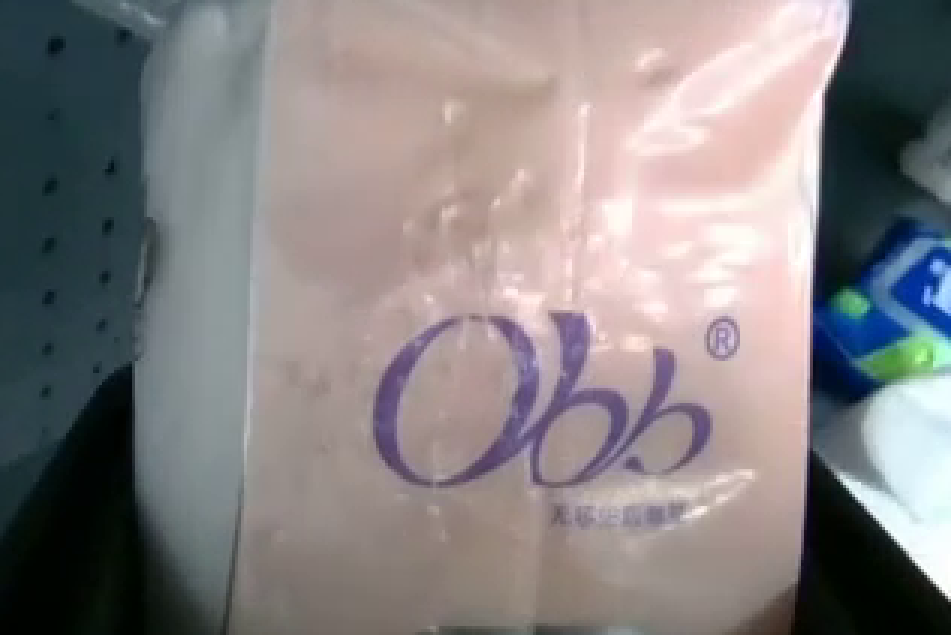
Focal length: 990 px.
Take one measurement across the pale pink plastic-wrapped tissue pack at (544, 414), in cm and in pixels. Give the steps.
Real size ≈ 6.4 cm
Edges: (138, 410), (803, 417)
Size in the image = √((803 − 138)² + (417 − 410)²) = 665 px
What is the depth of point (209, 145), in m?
0.091
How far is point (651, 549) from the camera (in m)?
0.090
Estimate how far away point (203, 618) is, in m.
0.092
